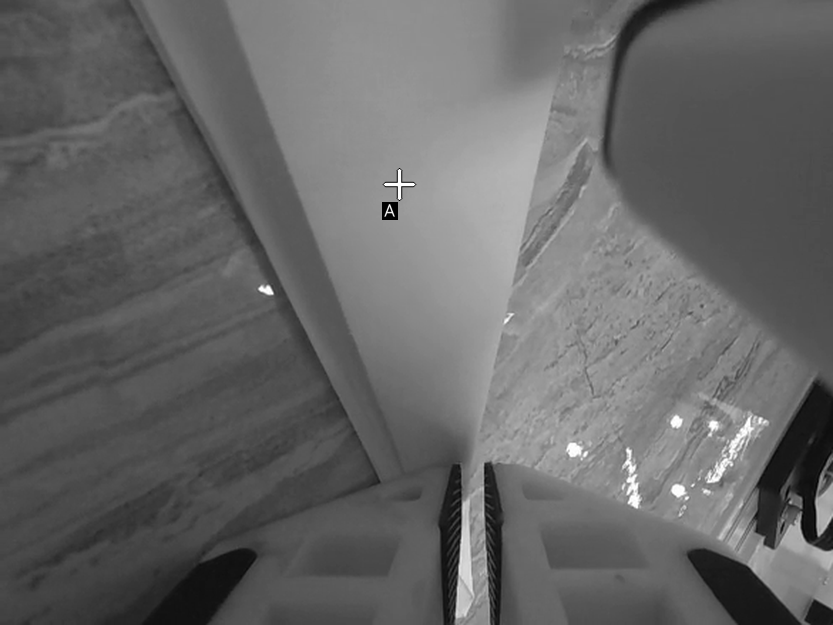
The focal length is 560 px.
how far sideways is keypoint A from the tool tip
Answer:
Left: 0.009 metres
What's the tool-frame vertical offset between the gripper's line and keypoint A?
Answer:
Up: 0.053 metres
